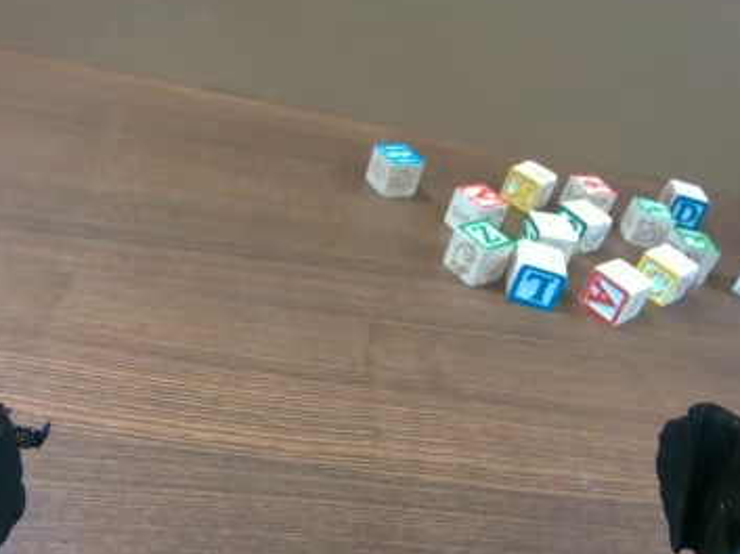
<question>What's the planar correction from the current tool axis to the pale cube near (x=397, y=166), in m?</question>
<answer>right: 0.031 m, down: 0.126 m</answer>
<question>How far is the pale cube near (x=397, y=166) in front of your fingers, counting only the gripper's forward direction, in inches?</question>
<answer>approximately 15.3 in</answer>
